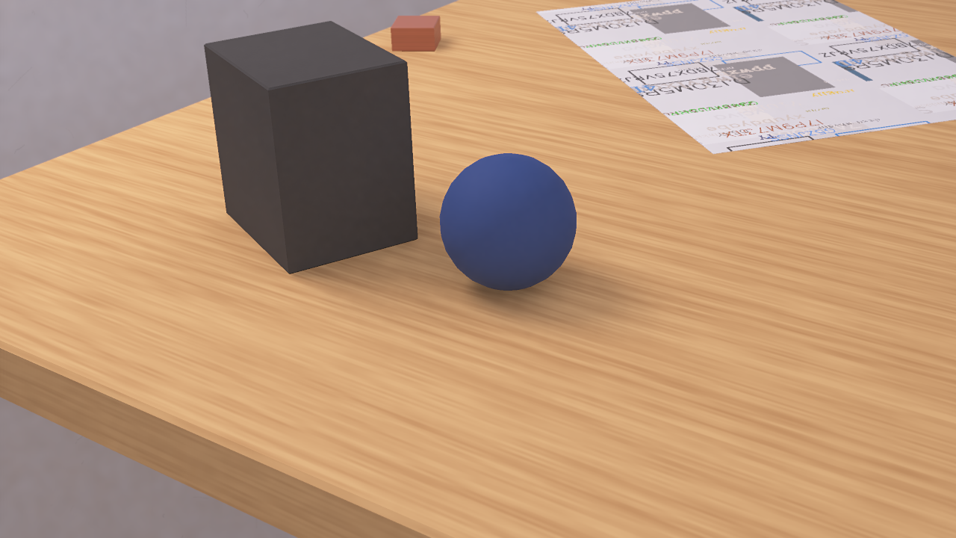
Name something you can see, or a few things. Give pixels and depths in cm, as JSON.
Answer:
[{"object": "box", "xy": [314, 143], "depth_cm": 53.3}]

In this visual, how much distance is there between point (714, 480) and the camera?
409 mm

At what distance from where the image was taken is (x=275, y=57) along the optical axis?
55.0 cm

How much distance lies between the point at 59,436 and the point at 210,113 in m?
0.440

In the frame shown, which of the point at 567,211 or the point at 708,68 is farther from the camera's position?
the point at 708,68

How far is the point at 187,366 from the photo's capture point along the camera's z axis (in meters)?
0.484

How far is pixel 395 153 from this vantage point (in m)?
0.555

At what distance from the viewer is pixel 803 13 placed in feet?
2.921

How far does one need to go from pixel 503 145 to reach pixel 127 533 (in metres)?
0.658

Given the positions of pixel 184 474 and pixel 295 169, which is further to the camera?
pixel 295 169

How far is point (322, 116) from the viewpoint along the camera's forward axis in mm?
530

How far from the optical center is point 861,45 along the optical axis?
32.24 inches

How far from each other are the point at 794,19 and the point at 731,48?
0.083 meters

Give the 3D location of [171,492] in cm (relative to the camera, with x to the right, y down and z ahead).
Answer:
(-28.9, 21.1, 119.2)

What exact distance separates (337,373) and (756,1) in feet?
1.855

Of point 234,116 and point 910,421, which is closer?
point 910,421

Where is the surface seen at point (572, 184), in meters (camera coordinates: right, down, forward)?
(0.047, -0.042, 0.631)

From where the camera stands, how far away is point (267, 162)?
538 mm
